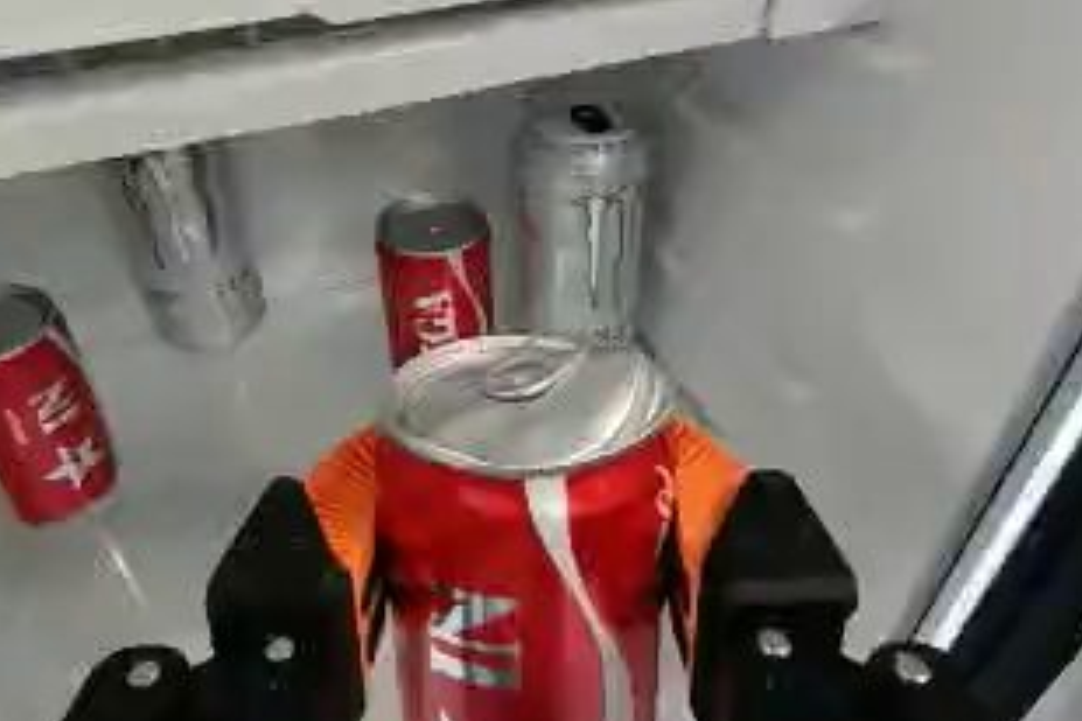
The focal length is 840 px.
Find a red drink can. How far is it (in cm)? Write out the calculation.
Location: (537, 680)
Opposite edges: (393, 612), (656, 612)
Span in the image = 656 - 393 = 263 px
Physical span ≈ 5.2 cm
Depth = focal length × physical span / span in the image = 840 × 5.2 / 263 = 16.6 cm
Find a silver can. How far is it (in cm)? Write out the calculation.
Location: (583, 162)
Opposite edges: (523, 224), (642, 224)
Span in the image = 642 - 523 = 119 px
Physical span ≈ 5.5 cm
Depth = focal length × physical span / span in the image = 840 × 5.5 / 119 = 38.8 cm
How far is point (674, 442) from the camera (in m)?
0.165
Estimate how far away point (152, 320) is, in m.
0.459
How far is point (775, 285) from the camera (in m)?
0.344
